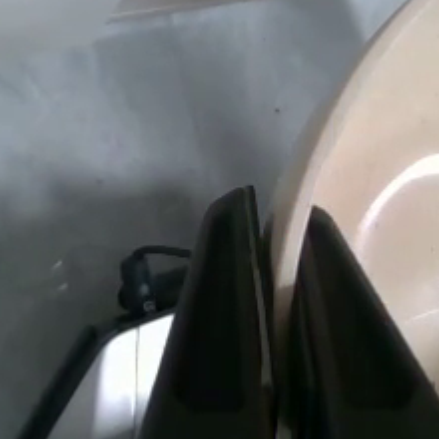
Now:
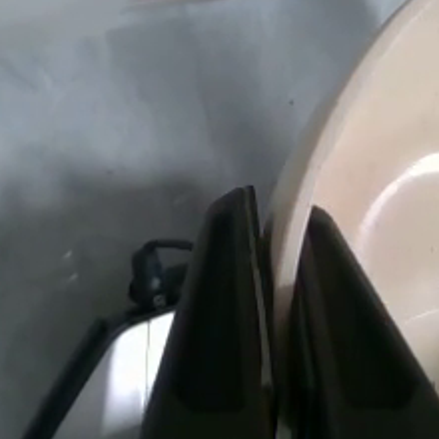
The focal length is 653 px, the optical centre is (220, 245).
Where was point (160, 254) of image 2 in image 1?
[149, 260]
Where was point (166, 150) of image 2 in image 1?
[154, 158]
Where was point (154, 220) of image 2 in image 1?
[143, 228]
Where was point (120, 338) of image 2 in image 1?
[110, 344]
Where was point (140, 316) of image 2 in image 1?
[130, 322]
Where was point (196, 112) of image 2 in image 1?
[184, 120]
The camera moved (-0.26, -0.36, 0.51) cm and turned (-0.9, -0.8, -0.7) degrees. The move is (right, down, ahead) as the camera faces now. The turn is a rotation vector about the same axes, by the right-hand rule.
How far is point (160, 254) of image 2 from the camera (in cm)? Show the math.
Same point in image 1: (149, 260)
Lens distortion: small
Corrected for the turn = (149, 260) rotated by (0.9, 0.8, 0.7) degrees = (158, 249)
Shift in y = 249 - 254 = -5 px, too small to triangulate
Estimated depth: about 54.0 cm
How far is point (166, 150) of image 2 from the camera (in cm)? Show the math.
Same point in image 1: (154, 158)
Lens distortion: small
Corrected for the turn = (154, 158) rotated by (0.9, 0.8, 0.7) degrees = (164, 147)
Shift in y = 147 - 150 = -3 px, too small to triangulate
Estimated depth: about 74.5 cm
